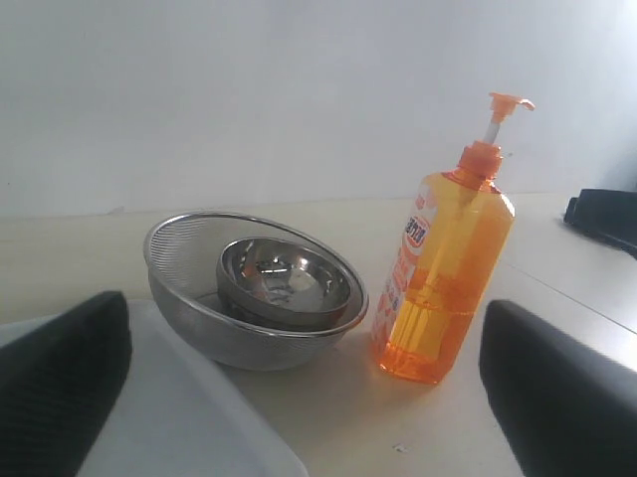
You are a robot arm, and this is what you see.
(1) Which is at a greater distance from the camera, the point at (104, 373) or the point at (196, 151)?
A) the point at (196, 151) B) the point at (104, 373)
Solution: A)
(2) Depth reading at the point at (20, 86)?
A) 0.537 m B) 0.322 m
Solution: A)
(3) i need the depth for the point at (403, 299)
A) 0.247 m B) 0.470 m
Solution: B)
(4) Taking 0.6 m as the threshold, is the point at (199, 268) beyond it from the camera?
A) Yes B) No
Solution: B)
